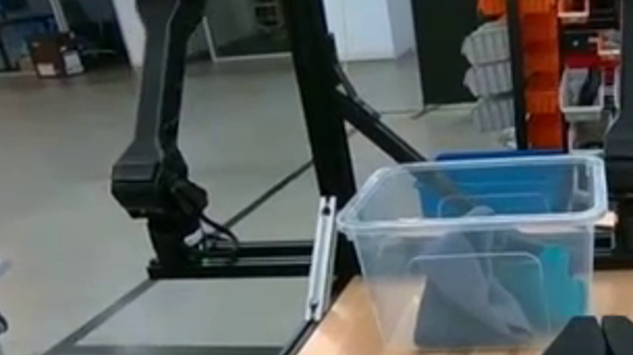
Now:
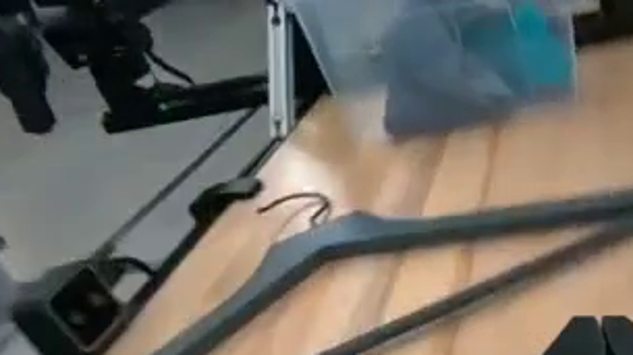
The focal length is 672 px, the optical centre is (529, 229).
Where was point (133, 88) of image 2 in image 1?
[182, 244]
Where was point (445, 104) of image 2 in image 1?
[470, 326]
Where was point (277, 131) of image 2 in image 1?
[312, 315]
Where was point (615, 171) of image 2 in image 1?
out of view
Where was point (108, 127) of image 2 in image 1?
[153, 273]
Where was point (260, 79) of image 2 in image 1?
[298, 247]
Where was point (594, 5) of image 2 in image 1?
[608, 232]
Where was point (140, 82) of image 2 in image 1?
[188, 238]
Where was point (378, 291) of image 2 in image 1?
out of view
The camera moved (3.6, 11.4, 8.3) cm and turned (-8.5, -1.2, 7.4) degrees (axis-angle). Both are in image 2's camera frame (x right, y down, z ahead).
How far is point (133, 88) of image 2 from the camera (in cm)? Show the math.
Match in image 1: (182, 244)
Lens distortion: small
With the camera's turn undone = (182, 244) rotated by (8.5, 1.2, -7.4) degrees = (197, 188)
Shift in y = 188 − 88 = 100 px
Pixels from centre = 188 − 229 = -41 px
Depth = (focal length × move down − pixels from centre × move ahead) ÷ shift = (672 × 11.4 − (-41) × 8.3) ÷ 100 = (7660.8 − (-340.3)) ÷ 100 = 8001.1 ÷ 100 = 80.0 cm
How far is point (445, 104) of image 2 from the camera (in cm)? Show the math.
Match in image 1: (470, 326)
Lens distortion: small
With the camera's turn undone = (470, 326) rotated by (8.5, 1.2, -7.4) degrees = (491, 232)
Shift in y = 232 − 104 = 128 px
Pixels from centre = 232 − 229 = 3 px
Depth = (focal length × move down − pixels from centre × move ahead) ÷ shift = (672 × 11.4 − 3 × 8.3) ÷ 128 = (7660.8 − 24.9) ÷ 128 = 7635.9 ÷ 128 = 59.7 cm
